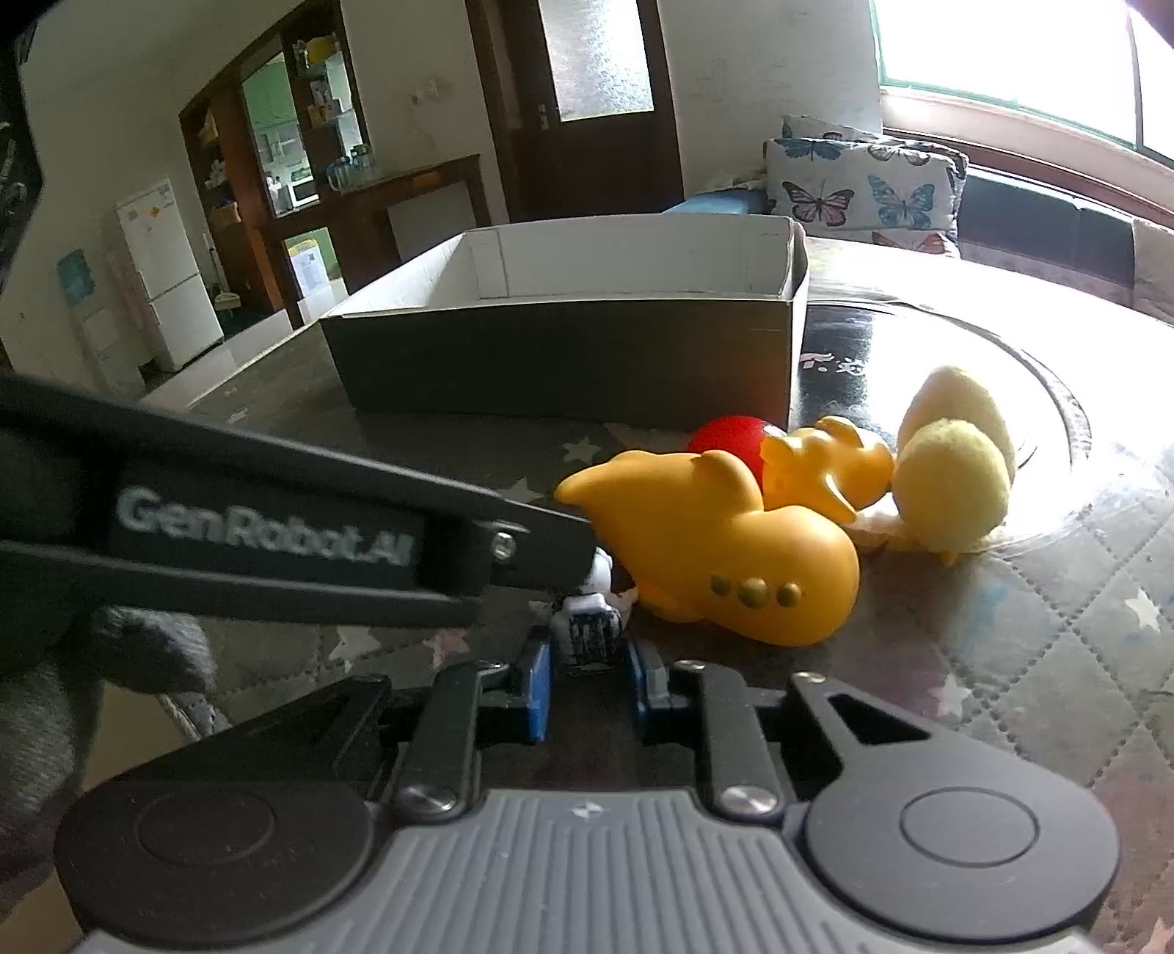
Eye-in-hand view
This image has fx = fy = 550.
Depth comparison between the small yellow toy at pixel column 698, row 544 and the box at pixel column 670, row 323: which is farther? the box
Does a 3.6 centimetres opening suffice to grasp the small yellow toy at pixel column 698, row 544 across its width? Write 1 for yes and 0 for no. 0
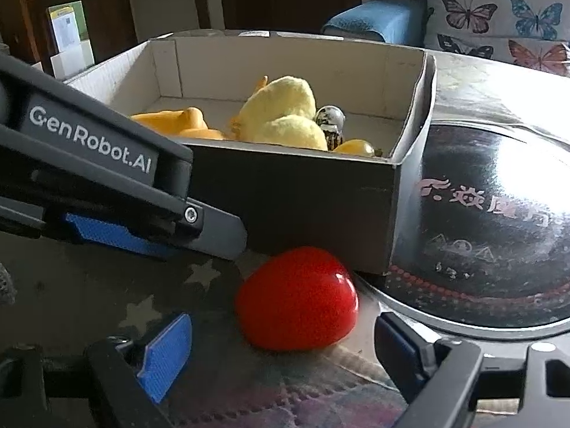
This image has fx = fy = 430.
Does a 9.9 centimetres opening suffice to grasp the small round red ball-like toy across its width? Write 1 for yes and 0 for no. 1
